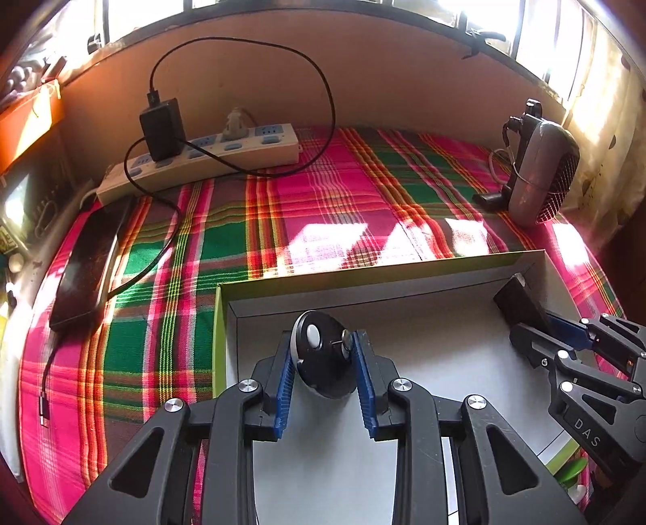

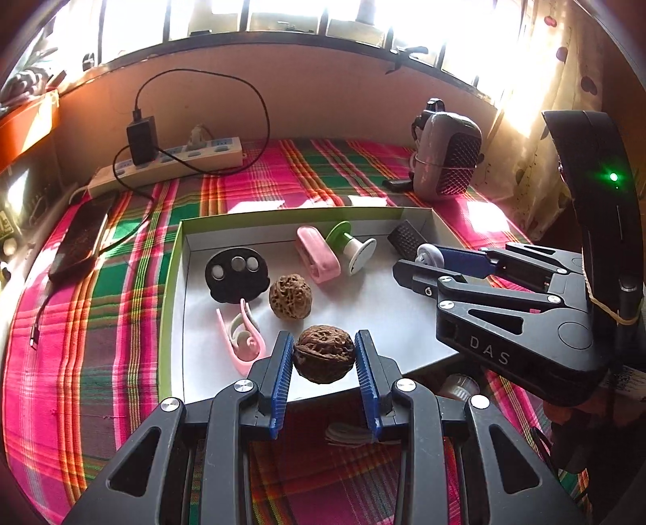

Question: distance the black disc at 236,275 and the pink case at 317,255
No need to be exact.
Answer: 6 centimeters

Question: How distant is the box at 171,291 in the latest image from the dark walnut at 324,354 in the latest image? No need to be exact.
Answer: 11 centimeters

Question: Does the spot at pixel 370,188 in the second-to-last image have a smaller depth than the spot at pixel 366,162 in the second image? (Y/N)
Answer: Y

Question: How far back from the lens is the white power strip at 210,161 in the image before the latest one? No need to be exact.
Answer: 22 centimeters

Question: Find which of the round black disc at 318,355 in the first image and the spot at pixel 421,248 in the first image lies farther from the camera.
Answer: the spot at pixel 421,248 in the first image

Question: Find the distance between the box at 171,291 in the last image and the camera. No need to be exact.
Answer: 14 centimeters

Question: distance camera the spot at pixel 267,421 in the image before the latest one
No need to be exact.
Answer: 6 centimeters

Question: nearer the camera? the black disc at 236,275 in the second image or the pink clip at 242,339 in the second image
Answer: the pink clip

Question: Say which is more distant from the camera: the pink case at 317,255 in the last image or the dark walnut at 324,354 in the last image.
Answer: the pink case

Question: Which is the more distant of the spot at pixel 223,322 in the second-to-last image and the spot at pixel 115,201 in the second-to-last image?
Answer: the spot at pixel 115,201 in the second-to-last image

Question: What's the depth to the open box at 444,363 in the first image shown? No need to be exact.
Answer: 13 centimeters

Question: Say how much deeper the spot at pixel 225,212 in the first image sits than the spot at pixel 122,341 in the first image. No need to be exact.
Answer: 8 centimeters

